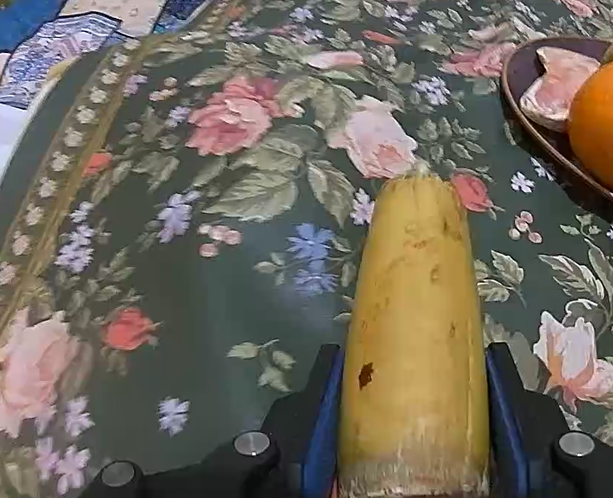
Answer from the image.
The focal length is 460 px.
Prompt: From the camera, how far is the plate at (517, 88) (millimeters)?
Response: 223 millimeters

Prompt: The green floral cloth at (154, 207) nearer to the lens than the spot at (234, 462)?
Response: no

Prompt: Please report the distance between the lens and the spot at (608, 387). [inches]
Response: 5.1 inches

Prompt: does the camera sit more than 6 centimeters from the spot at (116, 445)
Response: yes

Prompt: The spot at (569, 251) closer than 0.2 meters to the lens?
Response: yes

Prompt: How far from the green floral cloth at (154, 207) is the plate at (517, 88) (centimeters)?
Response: 19.5 centimeters

